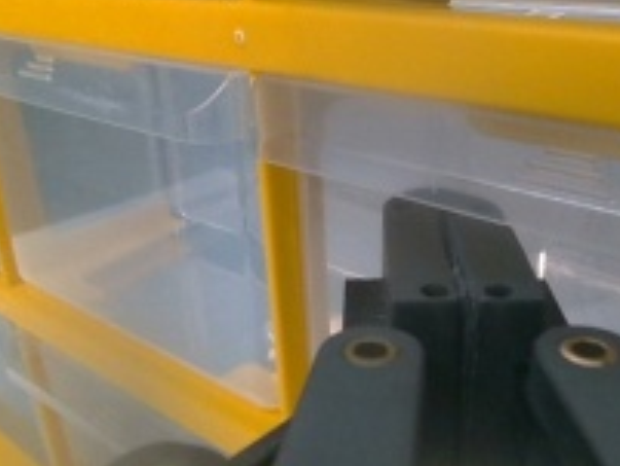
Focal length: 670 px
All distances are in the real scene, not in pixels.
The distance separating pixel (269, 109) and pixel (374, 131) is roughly 0.02 m.
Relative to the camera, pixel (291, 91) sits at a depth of 0.11 m.
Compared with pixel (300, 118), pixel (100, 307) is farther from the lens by 0.08 m.
